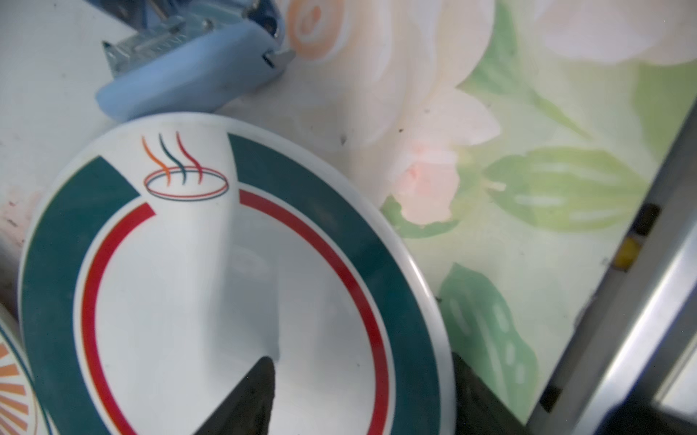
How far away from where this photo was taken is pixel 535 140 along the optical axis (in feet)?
0.255

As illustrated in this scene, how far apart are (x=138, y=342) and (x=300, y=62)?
124 mm

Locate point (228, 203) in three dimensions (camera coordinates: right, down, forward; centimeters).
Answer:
(-4.4, -0.8, 8.7)

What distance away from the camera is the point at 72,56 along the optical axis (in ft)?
0.333

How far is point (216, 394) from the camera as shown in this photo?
10.1 cm

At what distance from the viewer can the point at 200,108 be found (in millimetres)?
86

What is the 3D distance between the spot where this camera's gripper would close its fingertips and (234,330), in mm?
48

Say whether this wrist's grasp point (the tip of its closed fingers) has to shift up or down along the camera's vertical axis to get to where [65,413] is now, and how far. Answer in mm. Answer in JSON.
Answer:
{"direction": "down", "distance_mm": 25}

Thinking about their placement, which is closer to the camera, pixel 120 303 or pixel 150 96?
pixel 150 96

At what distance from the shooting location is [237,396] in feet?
0.238

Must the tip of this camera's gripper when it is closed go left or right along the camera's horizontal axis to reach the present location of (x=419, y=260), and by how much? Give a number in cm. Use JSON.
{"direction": "right", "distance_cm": 2.5}

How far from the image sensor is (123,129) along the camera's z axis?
0.082m

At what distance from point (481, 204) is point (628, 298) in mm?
54

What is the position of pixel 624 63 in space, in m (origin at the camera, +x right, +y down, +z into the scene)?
(0.078, -0.044, 0.071)

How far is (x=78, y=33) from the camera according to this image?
0.099 meters

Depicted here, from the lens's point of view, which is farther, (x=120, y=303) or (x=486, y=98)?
(x=120, y=303)

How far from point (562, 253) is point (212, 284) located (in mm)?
126

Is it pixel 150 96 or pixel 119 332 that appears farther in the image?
pixel 119 332

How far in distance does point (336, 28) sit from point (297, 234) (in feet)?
0.218

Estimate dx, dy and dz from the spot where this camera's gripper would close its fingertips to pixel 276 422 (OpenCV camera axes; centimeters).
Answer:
(-3.0, 2.2, 0.4)

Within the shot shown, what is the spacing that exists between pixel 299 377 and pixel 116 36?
14.5cm

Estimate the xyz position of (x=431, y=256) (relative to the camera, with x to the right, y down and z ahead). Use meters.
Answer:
(0.028, 0.010, 0.089)

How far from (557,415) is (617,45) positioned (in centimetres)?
11.6

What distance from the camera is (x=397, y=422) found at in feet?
0.286

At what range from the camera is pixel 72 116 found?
107 millimetres
